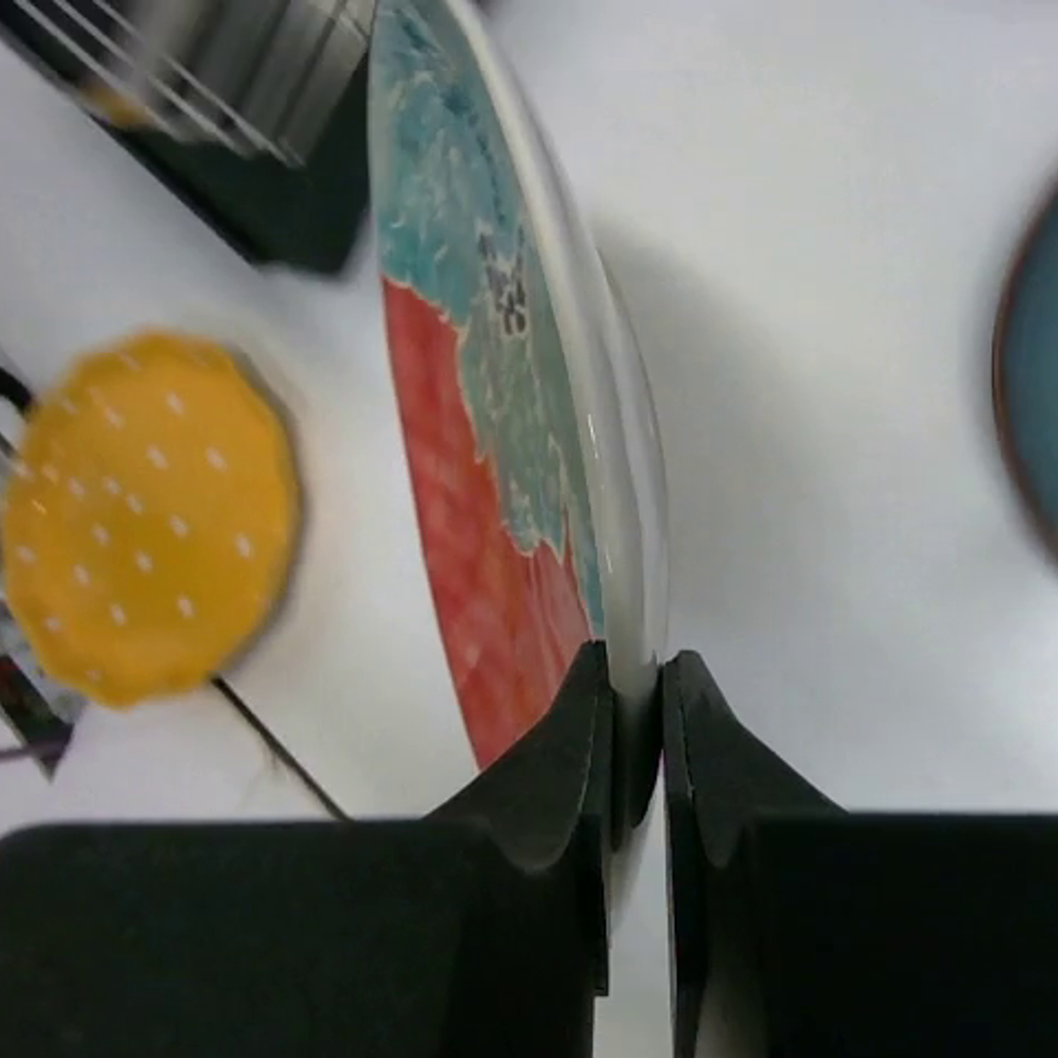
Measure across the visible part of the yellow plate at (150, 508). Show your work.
True span ≈ 19.5 cm
Opposite edges: (94, 694), (207, 342)
Span in pixels = √((207 - 94)² + (694 - 342)²) = 370 px
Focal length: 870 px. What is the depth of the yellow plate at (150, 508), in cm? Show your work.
Depth = focal length × true span / span in pixels = 870 × 19.5 / 370 = 45.9 cm
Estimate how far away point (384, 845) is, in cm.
3.5
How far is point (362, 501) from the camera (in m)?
0.422
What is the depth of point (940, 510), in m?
0.317
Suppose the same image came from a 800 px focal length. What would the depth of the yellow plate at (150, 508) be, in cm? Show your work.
Depth = focal length × true span / span in pixels = 800 × 19.5 / 370 = 42.2 cm
